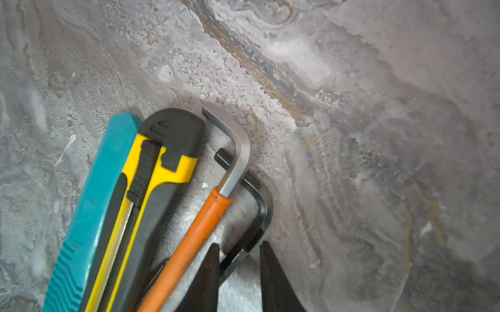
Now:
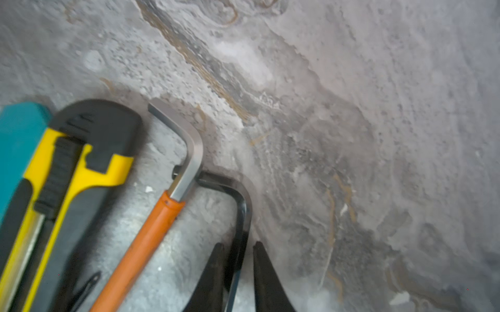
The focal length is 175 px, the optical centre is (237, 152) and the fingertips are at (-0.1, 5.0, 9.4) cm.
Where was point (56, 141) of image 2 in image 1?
[142, 144]
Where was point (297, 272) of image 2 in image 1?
[357, 293]
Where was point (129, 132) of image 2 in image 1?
[194, 136]
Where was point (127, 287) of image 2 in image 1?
[183, 269]
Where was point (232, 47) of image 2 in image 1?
[286, 46]
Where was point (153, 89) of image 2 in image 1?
[210, 94]
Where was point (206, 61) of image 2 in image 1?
[259, 63]
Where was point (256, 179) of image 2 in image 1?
[309, 183]
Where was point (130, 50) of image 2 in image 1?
[193, 61]
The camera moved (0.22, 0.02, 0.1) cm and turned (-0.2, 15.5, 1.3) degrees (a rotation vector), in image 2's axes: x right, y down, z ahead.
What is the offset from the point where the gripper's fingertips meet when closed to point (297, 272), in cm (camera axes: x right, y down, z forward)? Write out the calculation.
Same point in image 1: (357, 293)
Lens distortion: small
Corrected for the turn = (357, 293) rotated by (0.2, -15.5, -1.3) degrees = (299, 272)
Shift in x = 299 - 297 = 2 px, too small to triangulate
Estimated depth ≈ 10.1 cm
Right of the camera ≈ 3.4 cm
Down from the camera ≈ 6.5 cm
Offset = (right, down, depth) - fingertips = (3.4, 6.5, 10.1) - (-0.1, 5.0, 9.4) = (3.5, 1.5, 0.7) cm
Is that point where the fingertips would close? maybe
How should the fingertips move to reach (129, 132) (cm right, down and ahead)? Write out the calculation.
Same point in image 1: (194, 136)
Lens distortion: small
Corrected for the turn = (194, 136) rotated by (0.2, -15.5, -1.3) degrees = (138, 135)
Shift in x = 138 - 129 = 9 px, too small to triangulate
Estimated depth ≈ 8.1 cm
Right of the camera = (x - centre x) * depth / focal length = (129 - 237) * 8.1 / 175 = -5.0 cm
Down from the camera = (y - centre y) * depth / focal length = (132 - 152) * 8.1 / 175 = -0.9 cm
Offset = (right, down, depth) - fingertips = (-5.0, -0.9, 8.1) - (-0.1, 5.0, 9.4) = (-4.9, -5.9, -1.3) cm
Is that point where the fingertips would close? no
